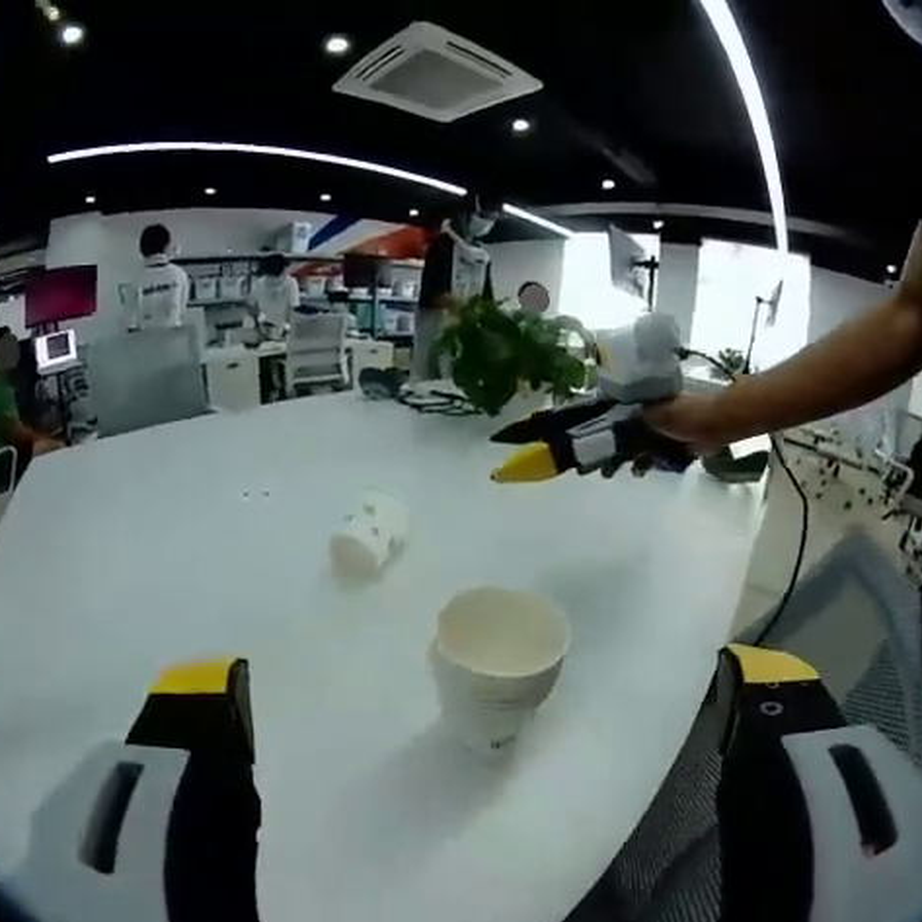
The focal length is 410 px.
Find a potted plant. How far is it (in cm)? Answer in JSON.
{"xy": [499, 351], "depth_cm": 79.5}
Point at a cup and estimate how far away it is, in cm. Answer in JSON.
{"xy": [499, 644], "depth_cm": 20.5}
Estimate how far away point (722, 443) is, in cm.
32.7
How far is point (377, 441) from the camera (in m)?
0.829
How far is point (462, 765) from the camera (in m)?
0.220
